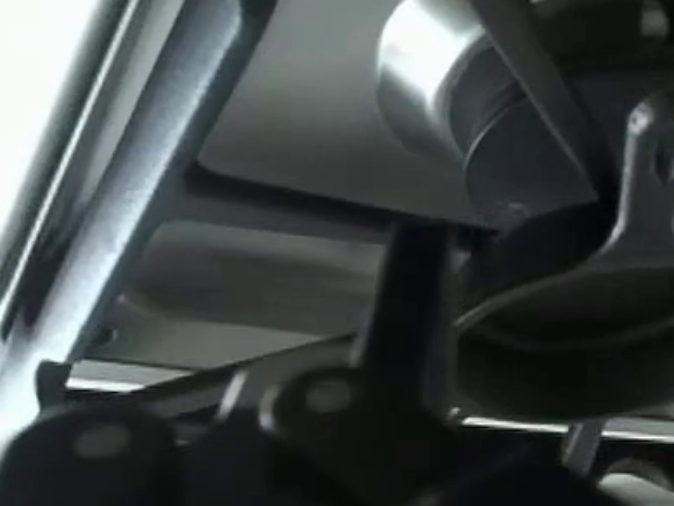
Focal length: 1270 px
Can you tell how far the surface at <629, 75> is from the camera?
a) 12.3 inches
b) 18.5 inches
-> a
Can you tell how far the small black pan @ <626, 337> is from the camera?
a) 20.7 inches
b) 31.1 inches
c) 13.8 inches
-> c
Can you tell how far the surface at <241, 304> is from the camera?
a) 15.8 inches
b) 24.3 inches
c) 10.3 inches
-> a
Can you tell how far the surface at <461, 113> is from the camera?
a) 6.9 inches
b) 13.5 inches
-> b
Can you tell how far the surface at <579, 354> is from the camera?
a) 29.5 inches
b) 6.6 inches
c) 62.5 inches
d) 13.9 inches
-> d
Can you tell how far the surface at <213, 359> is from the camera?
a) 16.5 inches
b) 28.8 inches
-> a
